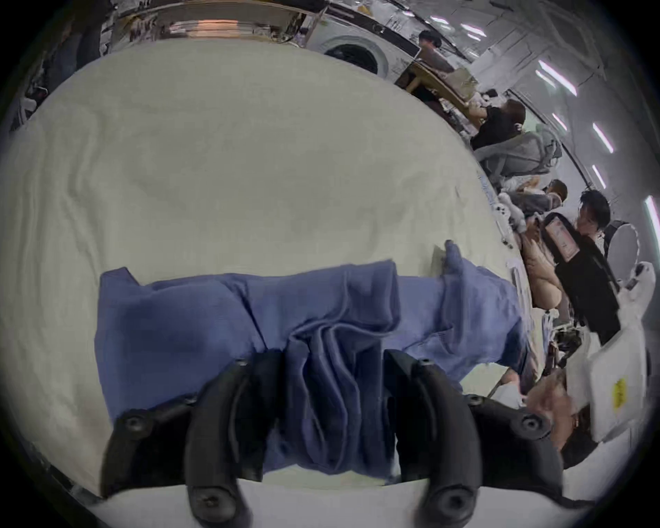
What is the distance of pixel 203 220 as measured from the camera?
133 millimetres

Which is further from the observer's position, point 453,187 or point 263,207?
point 453,187

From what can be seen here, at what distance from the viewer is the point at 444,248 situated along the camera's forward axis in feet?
0.900

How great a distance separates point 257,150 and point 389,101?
1.734ft

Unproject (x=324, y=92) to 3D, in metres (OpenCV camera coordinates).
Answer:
(-0.010, -0.329, 0.285)

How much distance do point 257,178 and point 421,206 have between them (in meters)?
0.242

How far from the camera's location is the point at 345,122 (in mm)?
266

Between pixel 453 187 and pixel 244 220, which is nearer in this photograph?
pixel 244 220

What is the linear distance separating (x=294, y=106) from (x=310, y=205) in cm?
18.3

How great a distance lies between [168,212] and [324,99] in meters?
0.319

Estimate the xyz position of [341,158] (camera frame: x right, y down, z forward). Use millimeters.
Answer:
(15, -134, 227)

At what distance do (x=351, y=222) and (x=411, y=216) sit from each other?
0.110m

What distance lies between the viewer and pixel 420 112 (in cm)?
59.8

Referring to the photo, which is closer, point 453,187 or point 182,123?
point 182,123

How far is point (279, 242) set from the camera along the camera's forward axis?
157 millimetres

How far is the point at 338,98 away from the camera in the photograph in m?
0.299

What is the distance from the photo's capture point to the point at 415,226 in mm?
254

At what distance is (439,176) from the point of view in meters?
0.368

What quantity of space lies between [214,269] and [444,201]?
15.33 inches

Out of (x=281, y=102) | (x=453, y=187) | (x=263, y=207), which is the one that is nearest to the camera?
(x=263, y=207)

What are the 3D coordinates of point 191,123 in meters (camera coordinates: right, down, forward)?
(-0.154, -0.157, 0.146)

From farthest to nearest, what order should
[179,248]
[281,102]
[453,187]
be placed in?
1. [453,187]
2. [281,102]
3. [179,248]

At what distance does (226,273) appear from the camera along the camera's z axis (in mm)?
130
